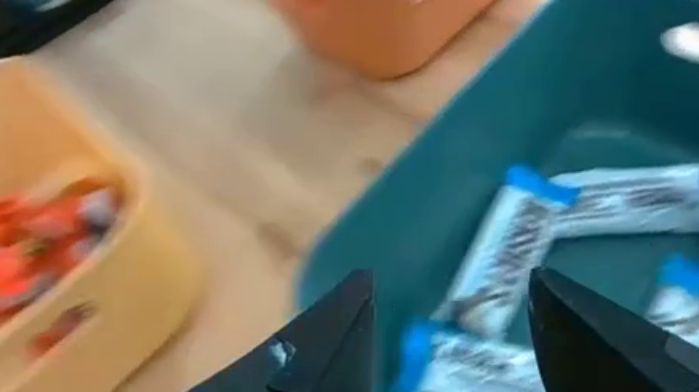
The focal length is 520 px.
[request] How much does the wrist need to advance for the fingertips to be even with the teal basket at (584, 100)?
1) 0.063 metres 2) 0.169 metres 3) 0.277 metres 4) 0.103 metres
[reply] 2
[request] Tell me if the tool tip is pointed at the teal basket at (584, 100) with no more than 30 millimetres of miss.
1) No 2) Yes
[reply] 1
